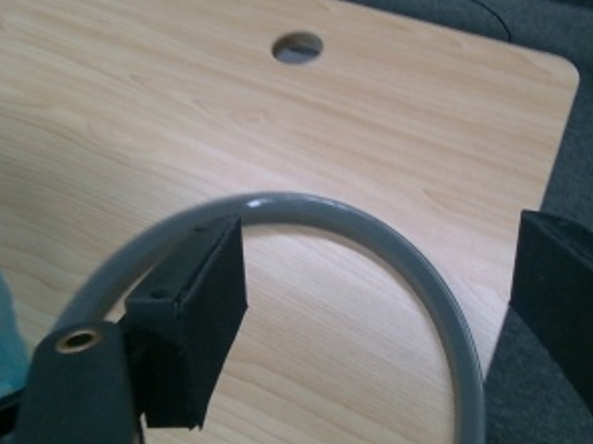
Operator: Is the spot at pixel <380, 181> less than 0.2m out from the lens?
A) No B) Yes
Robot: A
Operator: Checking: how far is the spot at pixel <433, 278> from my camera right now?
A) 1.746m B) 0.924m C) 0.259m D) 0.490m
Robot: C
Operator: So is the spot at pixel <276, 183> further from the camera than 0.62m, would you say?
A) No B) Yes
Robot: A
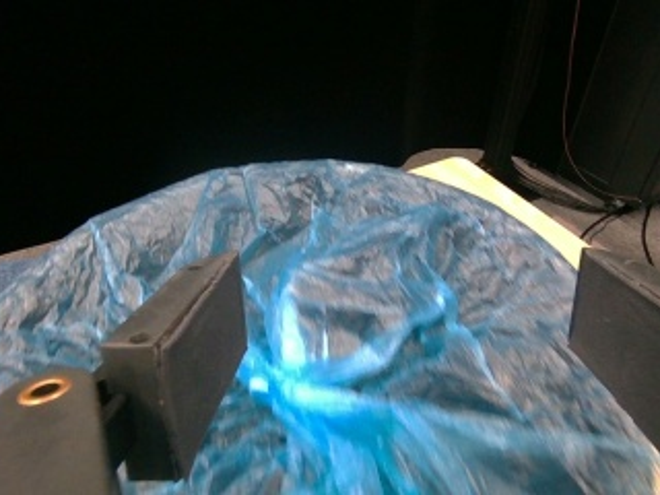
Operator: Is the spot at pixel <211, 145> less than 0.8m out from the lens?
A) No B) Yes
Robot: A
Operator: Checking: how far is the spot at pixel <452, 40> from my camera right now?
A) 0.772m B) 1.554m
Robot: B
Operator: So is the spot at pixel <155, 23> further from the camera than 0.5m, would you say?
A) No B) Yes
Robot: B
